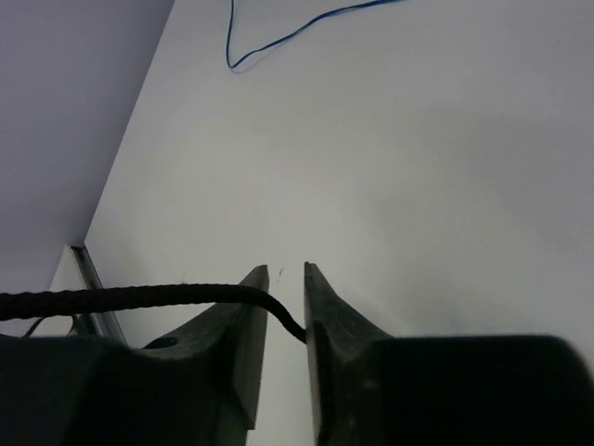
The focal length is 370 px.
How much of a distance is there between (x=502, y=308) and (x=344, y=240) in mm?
96

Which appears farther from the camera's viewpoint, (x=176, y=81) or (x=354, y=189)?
(x=176, y=81)

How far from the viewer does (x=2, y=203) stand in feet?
1.84

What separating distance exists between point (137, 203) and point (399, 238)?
377 millimetres

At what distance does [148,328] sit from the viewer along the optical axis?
0.38 m

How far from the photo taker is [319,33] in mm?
285

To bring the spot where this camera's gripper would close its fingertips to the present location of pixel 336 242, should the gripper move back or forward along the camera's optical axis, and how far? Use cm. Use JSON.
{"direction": "forward", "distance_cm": 8.3}

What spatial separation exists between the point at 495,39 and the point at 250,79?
21.8 centimetres

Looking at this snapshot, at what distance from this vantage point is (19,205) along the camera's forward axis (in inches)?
22.67

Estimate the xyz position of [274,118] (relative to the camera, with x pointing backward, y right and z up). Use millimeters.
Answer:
(-304, -20, 89)

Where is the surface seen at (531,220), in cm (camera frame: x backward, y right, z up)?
(-15.9, 10.2, 0.2)

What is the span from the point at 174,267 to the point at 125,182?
21.7 cm

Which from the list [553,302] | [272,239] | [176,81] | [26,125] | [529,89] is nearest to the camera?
[553,302]

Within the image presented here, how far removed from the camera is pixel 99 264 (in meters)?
0.52

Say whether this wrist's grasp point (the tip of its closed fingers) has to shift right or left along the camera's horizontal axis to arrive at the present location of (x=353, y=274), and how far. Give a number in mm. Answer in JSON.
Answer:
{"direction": "right", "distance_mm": 38}

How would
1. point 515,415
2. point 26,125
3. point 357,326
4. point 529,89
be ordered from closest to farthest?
point 515,415
point 357,326
point 529,89
point 26,125

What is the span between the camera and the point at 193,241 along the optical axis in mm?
355

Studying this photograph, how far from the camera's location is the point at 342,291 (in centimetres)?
22.1

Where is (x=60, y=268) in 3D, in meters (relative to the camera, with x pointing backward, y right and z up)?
(-0.634, -0.415, -0.074)

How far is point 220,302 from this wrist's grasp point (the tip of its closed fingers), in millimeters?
54

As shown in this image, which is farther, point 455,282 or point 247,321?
point 455,282

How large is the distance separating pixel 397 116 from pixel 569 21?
0.09 meters

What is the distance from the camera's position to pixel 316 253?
0.794 feet

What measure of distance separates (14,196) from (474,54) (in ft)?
2.15

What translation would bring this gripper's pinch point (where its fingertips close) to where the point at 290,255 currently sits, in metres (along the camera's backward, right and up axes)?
(-0.109, -0.001, -0.001)

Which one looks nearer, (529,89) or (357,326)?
(357,326)

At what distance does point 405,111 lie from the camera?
0.22 meters
